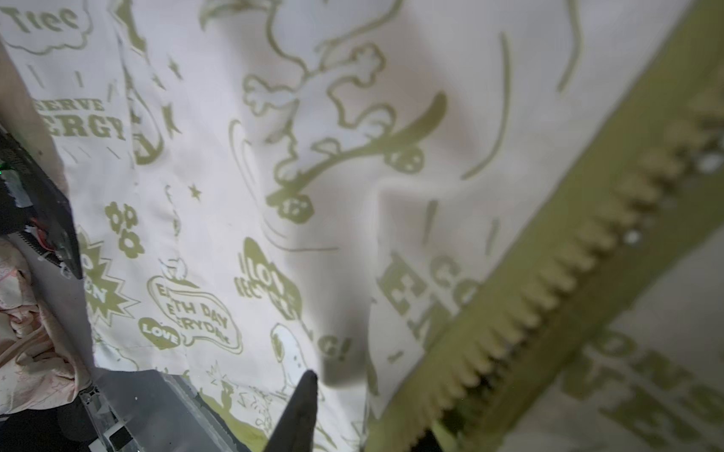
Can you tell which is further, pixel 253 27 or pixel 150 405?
pixel 150 405

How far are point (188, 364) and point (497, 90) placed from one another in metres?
0.207

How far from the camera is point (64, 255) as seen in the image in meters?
0.249

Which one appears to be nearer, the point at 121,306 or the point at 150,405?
the point at 121,306

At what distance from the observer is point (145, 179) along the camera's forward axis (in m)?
0.122

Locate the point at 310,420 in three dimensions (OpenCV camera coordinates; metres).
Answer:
(-0.014, 0.049, 0.077)

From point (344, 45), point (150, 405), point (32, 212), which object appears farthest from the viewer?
point (150, 405)

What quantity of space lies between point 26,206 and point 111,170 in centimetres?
22.5

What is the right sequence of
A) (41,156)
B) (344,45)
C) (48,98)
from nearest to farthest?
(344,45) < (48,98) < (41,156)

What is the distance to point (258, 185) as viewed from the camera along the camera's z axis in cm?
8.2

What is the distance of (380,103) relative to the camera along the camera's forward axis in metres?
0.062

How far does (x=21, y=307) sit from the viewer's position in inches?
18.62

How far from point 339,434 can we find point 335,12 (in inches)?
5.12

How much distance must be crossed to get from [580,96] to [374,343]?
70 millimetres

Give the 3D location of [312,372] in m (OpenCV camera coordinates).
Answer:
(-0.016, 0.043, 0.090)

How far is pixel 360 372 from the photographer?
9.5 cm

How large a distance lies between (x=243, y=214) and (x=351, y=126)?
0.173ft

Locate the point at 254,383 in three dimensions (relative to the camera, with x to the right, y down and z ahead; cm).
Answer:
(-5.5, 7.5, 14.4)

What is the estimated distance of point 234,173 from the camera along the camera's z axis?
0.091 m

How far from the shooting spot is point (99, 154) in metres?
0.134

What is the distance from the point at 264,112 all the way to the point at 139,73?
0.066 m

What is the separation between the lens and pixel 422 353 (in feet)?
0.252
